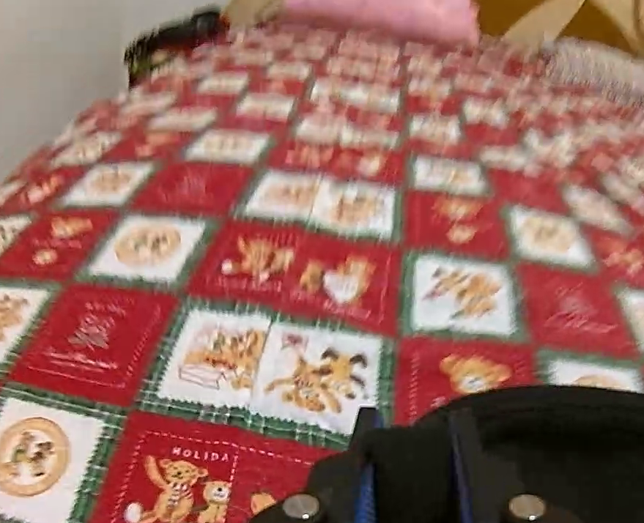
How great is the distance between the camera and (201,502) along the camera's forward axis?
0.200 m

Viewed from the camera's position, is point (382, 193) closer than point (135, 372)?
No

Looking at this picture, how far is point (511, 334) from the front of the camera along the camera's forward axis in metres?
0.298

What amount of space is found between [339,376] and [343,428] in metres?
0.038

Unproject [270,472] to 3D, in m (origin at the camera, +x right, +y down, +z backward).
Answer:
(-0.031, 0.109, -0.217)

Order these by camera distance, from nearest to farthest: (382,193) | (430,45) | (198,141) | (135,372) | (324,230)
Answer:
(135,372) → (324,230) → (382,193) → (198,141) → (430,45)

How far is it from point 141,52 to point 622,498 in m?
1.583

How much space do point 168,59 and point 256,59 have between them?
605mm

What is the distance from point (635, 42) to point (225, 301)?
1.778m

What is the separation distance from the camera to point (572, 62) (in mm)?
1187

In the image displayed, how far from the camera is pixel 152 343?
0.281 metres

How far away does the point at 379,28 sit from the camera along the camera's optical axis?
1.136m

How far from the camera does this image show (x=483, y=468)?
0.084 meters

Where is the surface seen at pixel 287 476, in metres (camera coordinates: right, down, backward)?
(-0.022, 0.111, -0.216)

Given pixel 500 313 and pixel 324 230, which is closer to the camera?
pixel 500 313

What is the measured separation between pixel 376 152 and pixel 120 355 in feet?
1.212

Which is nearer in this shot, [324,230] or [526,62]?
[324,230]

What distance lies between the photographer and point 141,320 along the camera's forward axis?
29.7 cm

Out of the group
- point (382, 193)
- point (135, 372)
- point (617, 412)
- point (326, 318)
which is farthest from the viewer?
point (382, 193)

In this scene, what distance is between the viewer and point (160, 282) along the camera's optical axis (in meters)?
0.327

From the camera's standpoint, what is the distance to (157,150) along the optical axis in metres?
0.501

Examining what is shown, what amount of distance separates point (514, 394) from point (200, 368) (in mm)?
187

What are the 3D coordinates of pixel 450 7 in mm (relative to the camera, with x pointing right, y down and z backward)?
(330, -748, -1120)
